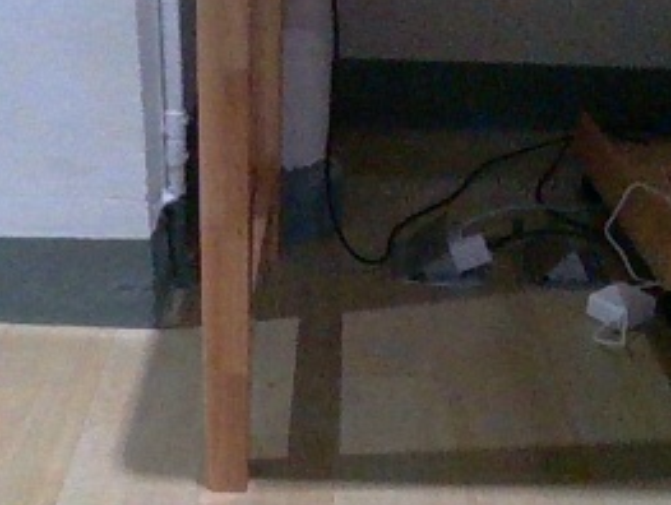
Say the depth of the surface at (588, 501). Close to 89.5 cm.
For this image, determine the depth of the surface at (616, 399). The camera is 104.1 cm from the surface at (616, 399).
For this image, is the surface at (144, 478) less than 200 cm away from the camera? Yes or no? yes
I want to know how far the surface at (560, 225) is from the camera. Depth: 143.2 cm.
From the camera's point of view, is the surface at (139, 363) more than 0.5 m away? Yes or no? yes
